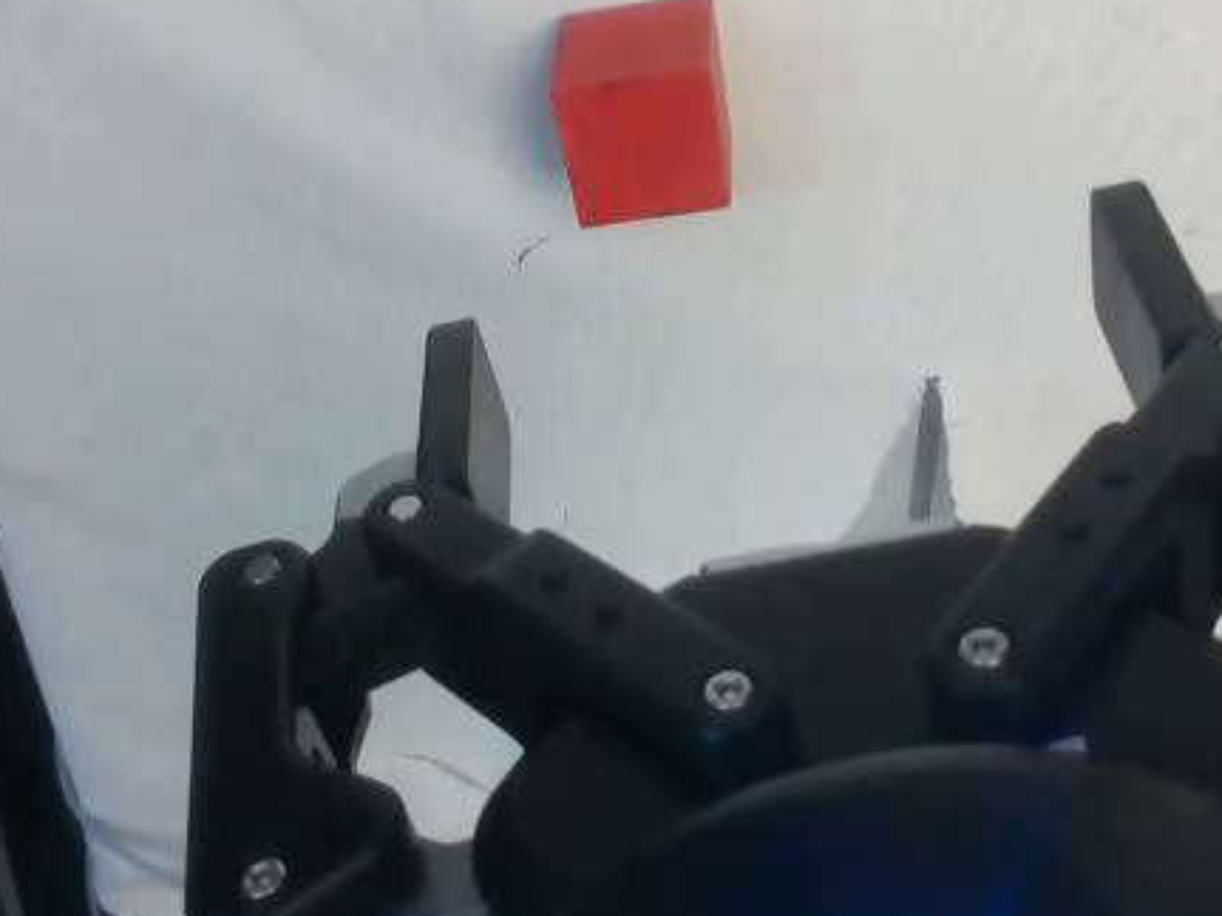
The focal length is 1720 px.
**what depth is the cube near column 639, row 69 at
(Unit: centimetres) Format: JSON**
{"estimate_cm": 51.7}

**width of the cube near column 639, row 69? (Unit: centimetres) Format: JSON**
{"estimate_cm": 5.1}

